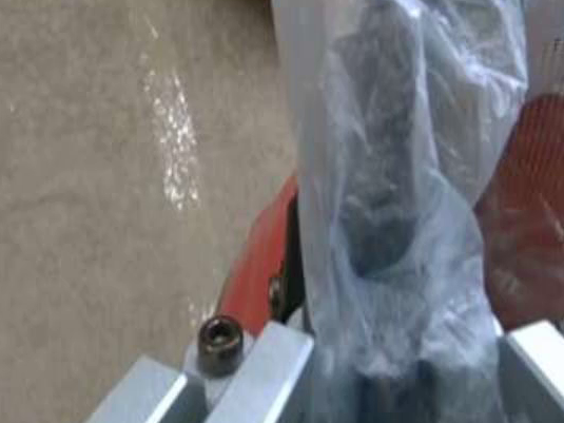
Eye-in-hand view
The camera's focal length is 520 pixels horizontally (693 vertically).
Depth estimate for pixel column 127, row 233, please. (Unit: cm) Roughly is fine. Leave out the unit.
49
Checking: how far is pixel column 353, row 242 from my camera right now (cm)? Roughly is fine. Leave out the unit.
9
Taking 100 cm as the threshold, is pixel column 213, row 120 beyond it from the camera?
nope
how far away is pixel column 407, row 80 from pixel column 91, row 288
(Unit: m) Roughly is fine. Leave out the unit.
0.43
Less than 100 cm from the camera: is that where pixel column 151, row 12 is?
yep
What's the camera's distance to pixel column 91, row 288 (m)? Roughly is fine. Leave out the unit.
0.46
